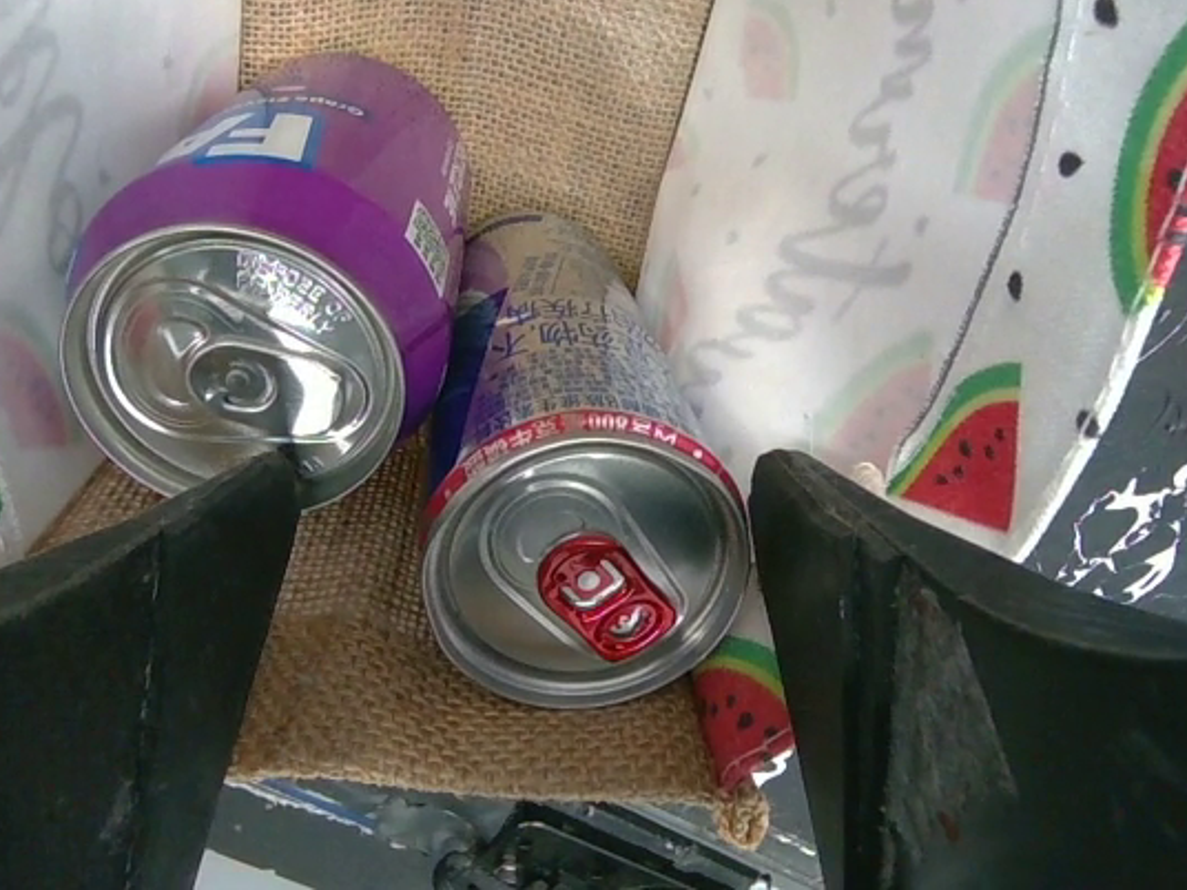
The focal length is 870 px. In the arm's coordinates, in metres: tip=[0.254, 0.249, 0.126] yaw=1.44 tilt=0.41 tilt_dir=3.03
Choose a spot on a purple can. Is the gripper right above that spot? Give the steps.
Purple can: at (262, 286)
Where the gripper would land: (523, 464)
Offset right in the picture: about -0.039 m
Offset up in the picture: about 0.033 m
Picture right, in the arm's axes = (cos(yaw), sin(yaw)) = (cos(1.44), sin(1.44)) = (0.130, 0.991)
Picture up, in the arm's axes = (-sin(yaw), cos(yaw)) = (-0.991, 0.130)
Move = offset right * picture right + offset up * picture up = -0.039 * (0.130, 0.991) + 0.033 * (-0.991, 0.130) = (-0.038, -0.034) m
Target = tip + move = (0.254, 0.249) + (-0.038, -0.034) = (0.216, 0.215) m
Length of the move = sqrt((-0.038)^2 + (-0.034)^2) = 0.051 m
Lined up (within 0.02 m)? 0.051 >= 0.02, so no
